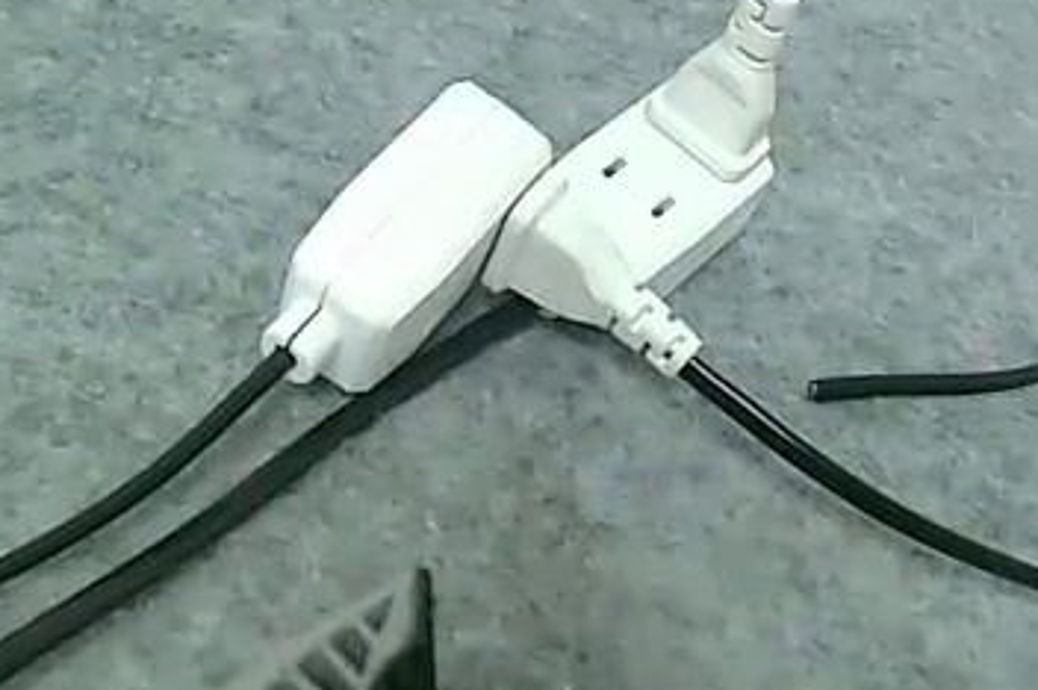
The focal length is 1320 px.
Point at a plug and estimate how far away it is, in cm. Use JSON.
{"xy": [393, 249], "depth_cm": 20.5}
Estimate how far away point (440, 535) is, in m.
0.211
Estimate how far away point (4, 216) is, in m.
0.223
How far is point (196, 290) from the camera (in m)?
0.227
